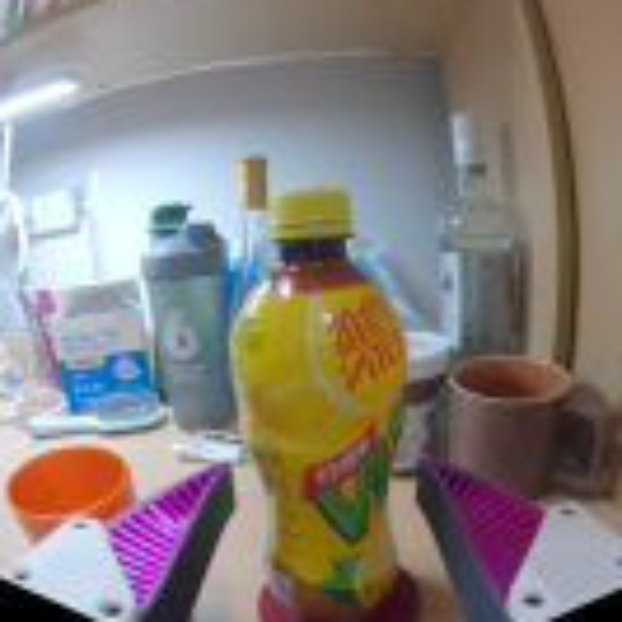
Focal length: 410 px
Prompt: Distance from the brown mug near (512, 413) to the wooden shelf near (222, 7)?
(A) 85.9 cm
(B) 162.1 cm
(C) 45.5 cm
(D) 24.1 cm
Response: (C)

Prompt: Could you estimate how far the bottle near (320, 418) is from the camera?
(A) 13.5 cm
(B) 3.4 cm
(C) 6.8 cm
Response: (A)

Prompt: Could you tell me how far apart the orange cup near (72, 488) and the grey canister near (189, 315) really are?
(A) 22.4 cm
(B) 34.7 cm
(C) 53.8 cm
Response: (A)

